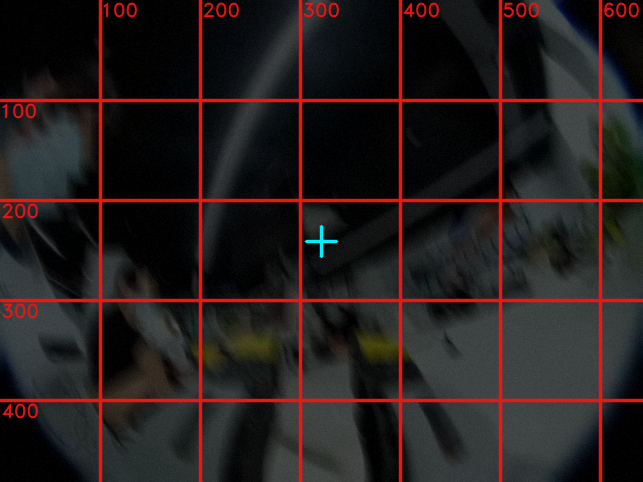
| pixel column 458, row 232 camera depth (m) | 4.5 |
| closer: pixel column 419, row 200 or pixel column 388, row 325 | pixel column 388, row 325 |
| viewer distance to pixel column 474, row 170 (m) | 2.7 |
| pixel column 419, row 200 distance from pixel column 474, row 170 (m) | 1.4 |
